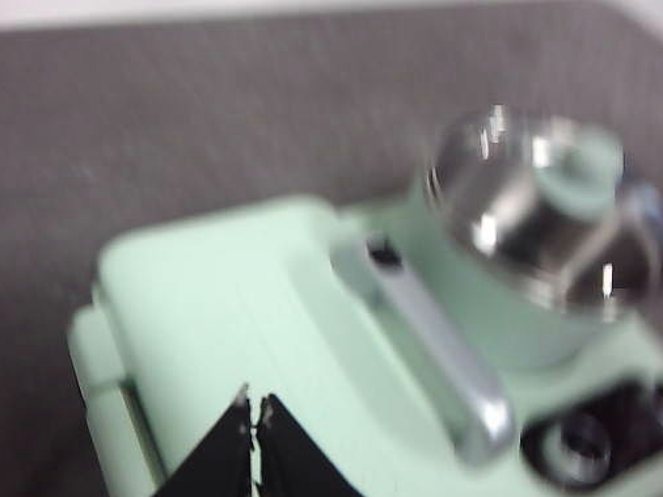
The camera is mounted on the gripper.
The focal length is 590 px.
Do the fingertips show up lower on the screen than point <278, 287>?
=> yes
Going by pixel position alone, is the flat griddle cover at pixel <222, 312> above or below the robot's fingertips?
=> above
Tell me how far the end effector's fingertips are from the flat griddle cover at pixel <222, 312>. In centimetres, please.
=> ~21.1 centimeters
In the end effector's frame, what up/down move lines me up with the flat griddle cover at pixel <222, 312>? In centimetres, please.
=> down by 6.7 centimeters
